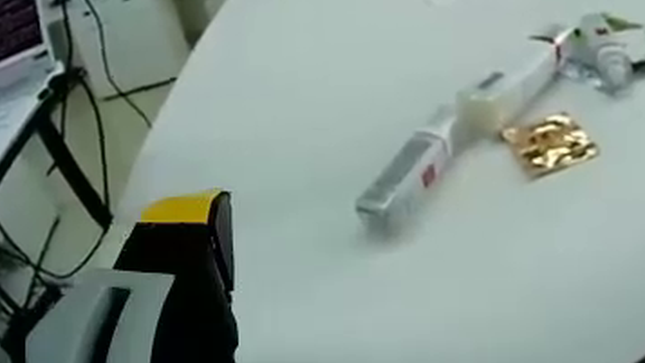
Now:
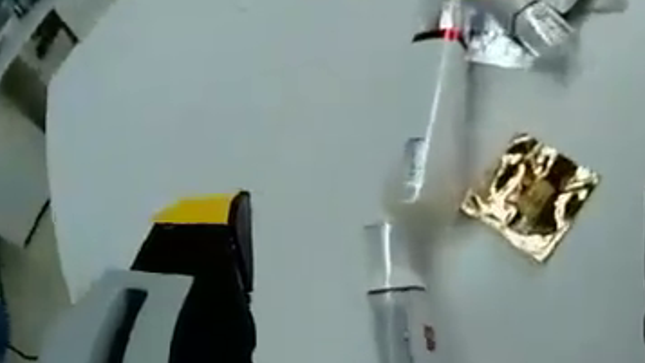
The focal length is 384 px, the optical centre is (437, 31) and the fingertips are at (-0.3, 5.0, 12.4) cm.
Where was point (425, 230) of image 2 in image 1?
[473, 135]
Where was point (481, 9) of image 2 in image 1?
[583, 53]
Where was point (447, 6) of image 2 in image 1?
[563, 34]
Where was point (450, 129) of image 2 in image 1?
[524, 92]
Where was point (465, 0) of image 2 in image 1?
[573, 36]
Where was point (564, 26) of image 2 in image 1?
[628, 67]
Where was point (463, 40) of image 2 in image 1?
[560, 57]
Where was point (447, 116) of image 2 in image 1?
[527, 84]
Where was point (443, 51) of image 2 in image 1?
[542, 48]
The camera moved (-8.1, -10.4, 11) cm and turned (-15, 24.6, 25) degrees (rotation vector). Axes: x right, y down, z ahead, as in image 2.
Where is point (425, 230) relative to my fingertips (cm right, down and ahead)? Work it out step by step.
In image 1: (473, 135)
Lens distortion: too large to triangulate
Depth by eye ≈ 19.9 cm
Right of the camera ≈ -0.7 cm
Down from the camera ≈ 11.4 cm
Offset = (right, down, depth) - fingertips = (-0.7, 11.4, 19.9) - (-0.3, 5.0, 12.4) = (-0.4, 6.4, 7.5) cm
Would closing now pinch that exact spot? no
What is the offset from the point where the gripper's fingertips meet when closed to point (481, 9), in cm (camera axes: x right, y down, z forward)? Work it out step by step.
In image 1: (583, 53)
Lens distortion: too large to triangulate
Depth by eye ≈ 30.0 cm
Right of the camera = (x - centre x) * depth / focal length = (481 - 437) * 30.0 / 384 = 3.4 cm
Down from the camera = (y - centre y) * depth / focal length = (9 - 31) * 30.0 / 384 = -1.7 cm
Offset = (right, down, depth) - fingertips = (3.4, -1.7, 30.0) - (-0.3, 5.0, 12.4) = (3.7, -6.7, 17.6) cm
Would closing now pinch that exact spot? no
